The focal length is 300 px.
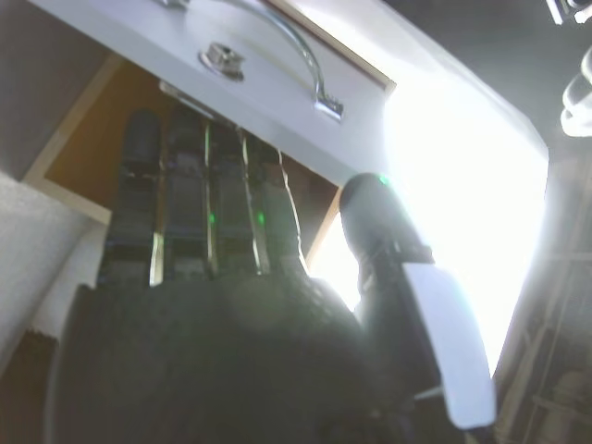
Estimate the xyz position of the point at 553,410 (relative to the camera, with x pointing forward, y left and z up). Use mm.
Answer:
(1696, -1574, -1056)

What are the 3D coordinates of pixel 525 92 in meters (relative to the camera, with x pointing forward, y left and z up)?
(0.629, -0.511, 0.326)

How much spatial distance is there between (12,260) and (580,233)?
8.821 feet

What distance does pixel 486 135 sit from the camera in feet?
1.970

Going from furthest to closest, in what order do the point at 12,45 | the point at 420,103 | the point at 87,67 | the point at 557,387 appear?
the point at 557,387 > the point at 420,103 > the point at 87,67 > the point at 12,45

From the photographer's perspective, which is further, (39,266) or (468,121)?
(468,121)

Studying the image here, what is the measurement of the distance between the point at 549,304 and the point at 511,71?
1.870 m

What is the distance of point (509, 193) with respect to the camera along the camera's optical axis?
60.8 cm

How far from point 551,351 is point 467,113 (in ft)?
6.514

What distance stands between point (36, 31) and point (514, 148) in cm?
78.1

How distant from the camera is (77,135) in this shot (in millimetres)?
259

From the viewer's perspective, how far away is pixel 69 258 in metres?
0.417

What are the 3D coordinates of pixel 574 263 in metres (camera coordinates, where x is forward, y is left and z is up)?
(1.839, -1.821, -0.162)

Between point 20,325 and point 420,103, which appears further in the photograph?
point 420,103

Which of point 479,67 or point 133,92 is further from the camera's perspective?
point 479,67

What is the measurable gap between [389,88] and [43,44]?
32.5cm

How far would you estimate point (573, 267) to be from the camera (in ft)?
6.019

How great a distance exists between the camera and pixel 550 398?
171.5 centimetres

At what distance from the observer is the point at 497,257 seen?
0.591 m

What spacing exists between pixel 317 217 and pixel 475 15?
2.102 ft

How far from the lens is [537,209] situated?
62.6 centimetres

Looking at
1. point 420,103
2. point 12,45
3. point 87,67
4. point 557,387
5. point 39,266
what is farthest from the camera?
point 557,387

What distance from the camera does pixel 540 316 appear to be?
1.839 meters
